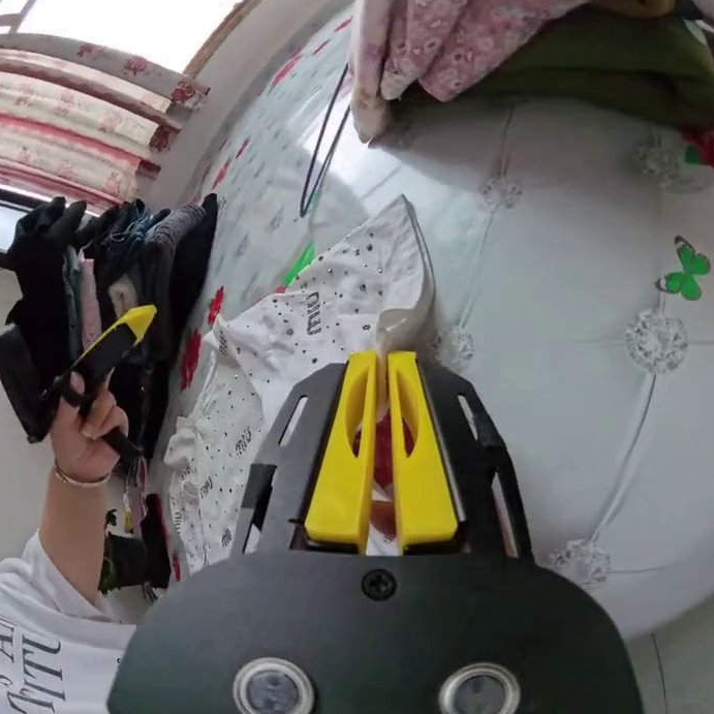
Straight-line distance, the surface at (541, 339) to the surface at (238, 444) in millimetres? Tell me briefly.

Just about 330 millimetres.

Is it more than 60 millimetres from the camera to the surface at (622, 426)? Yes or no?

yes

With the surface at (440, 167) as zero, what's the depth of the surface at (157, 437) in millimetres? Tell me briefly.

It's 519 millimetres deeper.

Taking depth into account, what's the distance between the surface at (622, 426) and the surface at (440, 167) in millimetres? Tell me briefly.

Straight line: 218 millimetres.

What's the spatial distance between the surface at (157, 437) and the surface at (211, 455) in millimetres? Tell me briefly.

Straight line: 505 millimetres.

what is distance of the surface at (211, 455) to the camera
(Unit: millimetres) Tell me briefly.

Estimated at 385 millimetres.

